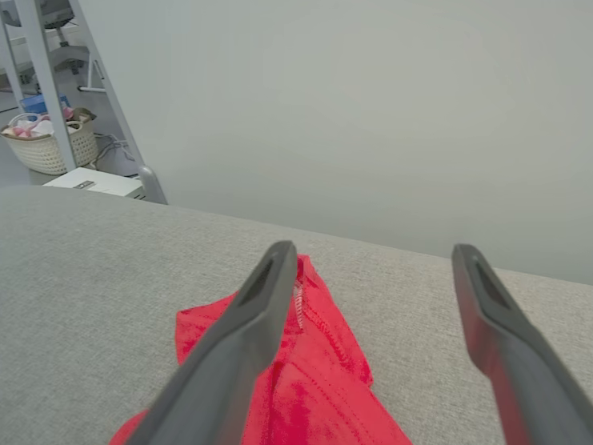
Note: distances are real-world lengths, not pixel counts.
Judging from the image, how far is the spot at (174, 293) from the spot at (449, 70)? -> 348 millimetres
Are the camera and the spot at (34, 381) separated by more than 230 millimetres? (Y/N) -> Y
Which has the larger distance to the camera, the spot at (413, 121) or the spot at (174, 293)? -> The spot at (413, 121)
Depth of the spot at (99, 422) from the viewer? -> 250 millimetres
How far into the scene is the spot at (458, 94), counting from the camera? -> 410 millimetres
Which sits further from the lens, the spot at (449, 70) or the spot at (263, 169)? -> The spot at (263, 169)
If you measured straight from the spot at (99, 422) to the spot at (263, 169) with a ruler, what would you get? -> 464 millimetres
